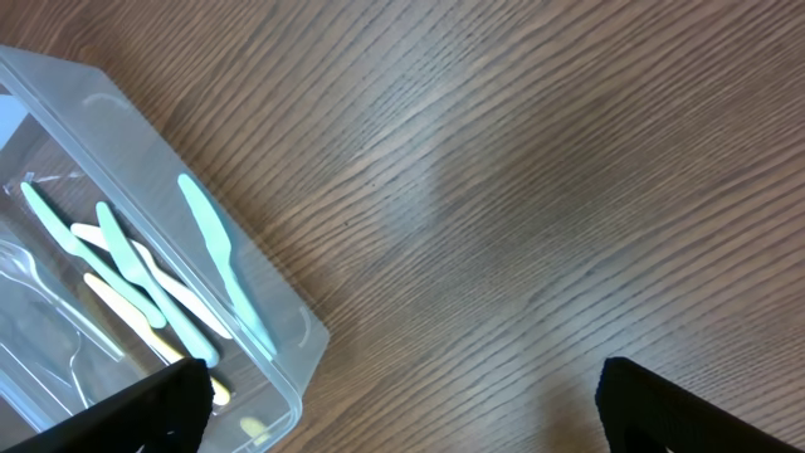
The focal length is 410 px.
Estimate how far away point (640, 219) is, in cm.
28.5
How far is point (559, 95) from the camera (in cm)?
27.5
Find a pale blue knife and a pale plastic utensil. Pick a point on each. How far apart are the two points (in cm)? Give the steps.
Pale blue knife: pixel (214, 232), depth ≈ 33.3 cm
Pale plastic utensil: pixel (88, 232), depth ≈ 35.9 cm
Offset in the image plane ≈ 12.5 cm
Depth offset = 35.9 - 33.3 = 2.6 cm
Straight-line distance = √(offset in the image plane² + depth offset²) = √(12.5² + 2.6²) = 12.8 cm
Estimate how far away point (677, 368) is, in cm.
30.7
